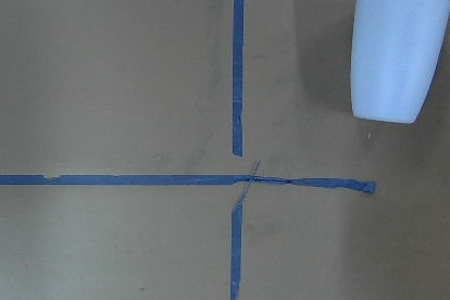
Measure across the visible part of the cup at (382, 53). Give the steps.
Physical span ≈ 7.2 cm
Edge pixels: (352, 50), (437, 61)
Span in the image = √((437 - 352)² + (61 - 50)²) = 86 px
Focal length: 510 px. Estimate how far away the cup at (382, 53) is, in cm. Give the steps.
Distance = focal length · physical span / span in the image = 510 · 7.2 / 86 = 42.7 cm
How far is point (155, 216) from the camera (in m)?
0.505
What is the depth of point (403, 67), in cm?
43.4
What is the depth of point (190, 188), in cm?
50.3
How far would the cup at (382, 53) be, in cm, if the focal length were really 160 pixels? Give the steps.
Distance = focal length · physical span / span in the image = 160 · 7.2 / 86 = 13.4 cm
